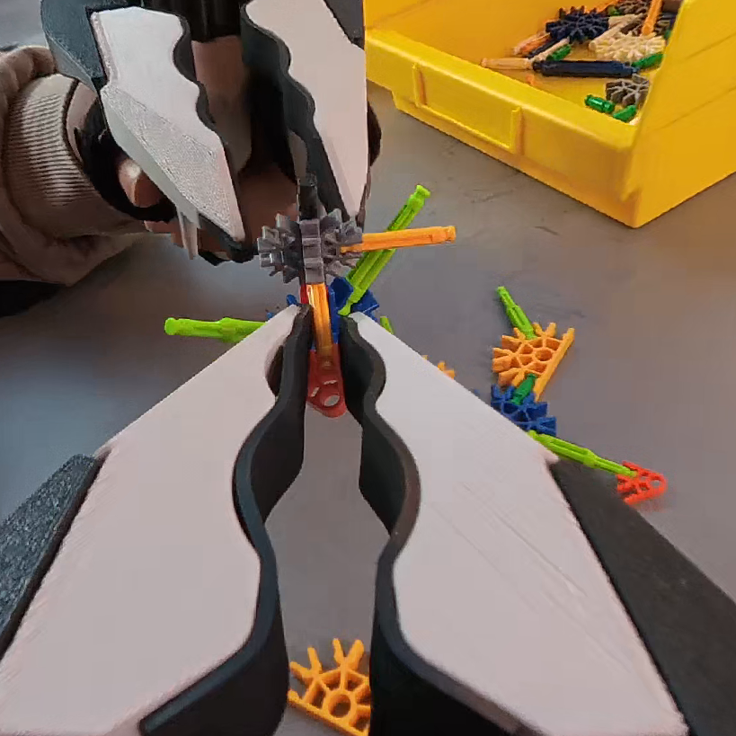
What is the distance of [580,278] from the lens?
317mm

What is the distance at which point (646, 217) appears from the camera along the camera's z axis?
32.9 cm

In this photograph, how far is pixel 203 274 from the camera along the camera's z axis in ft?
1.179

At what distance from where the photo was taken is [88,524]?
84 mm

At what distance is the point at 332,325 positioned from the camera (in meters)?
0.142

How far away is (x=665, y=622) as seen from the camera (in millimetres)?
75

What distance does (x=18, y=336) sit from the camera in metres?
0.343

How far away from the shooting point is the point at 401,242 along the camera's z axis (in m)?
0.163
